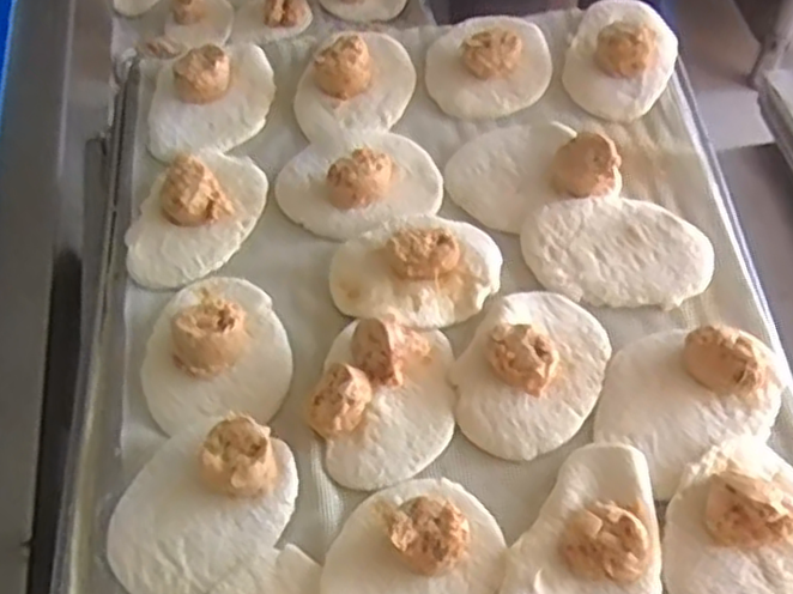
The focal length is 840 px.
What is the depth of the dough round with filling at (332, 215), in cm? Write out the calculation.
Edges: (278, 205), (433, 162)
Real size ≈ 10.7 cm
Apparent size = √((433 - 278)² + (205 - 162)²) = 161 px
Depth = focal length × real size / apparent size = 840 × 10.7 / 161 = 55.8 cm
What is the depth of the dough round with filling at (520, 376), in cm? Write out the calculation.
Edges: (577, 304), (482, 450)
Real size ≈ 9.9 cm
Apparent size = √((577 - 482)² + (450 - 304)²) = 174 px
Depth = focal length × real size / apparent size = 840 × 9.9 / 174 = 47.8 cm
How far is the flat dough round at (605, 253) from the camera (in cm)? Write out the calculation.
Edges: (520, 247), (714, 257)
Real size ≈ 12.2 cm
Apparent size = √((714 - 520)² + (257 - 247)²) = 194 px
Depth = focal length × real size / apparent size = 840 × 12.2 / 194 = 52.8 cm
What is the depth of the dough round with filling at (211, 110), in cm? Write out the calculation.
Edges: (151, 100), (273, 100)
Real size ≈ 8.7 cm
Apparent size = 273 - 151 = 122 px
Depth = focal length × real size / apparent size = 840 × 8.7 / 122 = 59.9 cm
